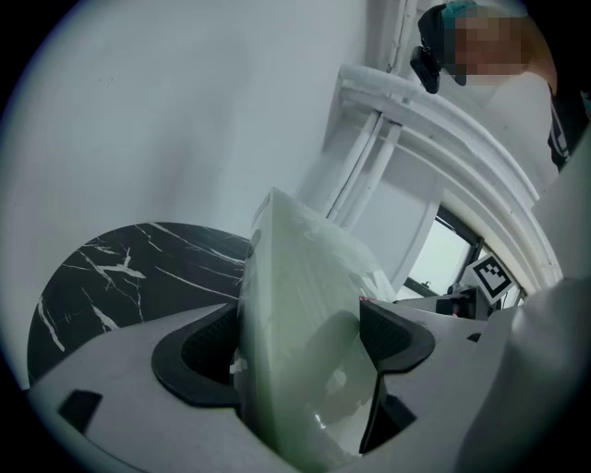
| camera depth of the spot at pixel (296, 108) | 537 millimeters |
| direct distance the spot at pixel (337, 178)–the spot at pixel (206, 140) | 763 millimeters |
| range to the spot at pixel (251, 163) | 527 millimeters |
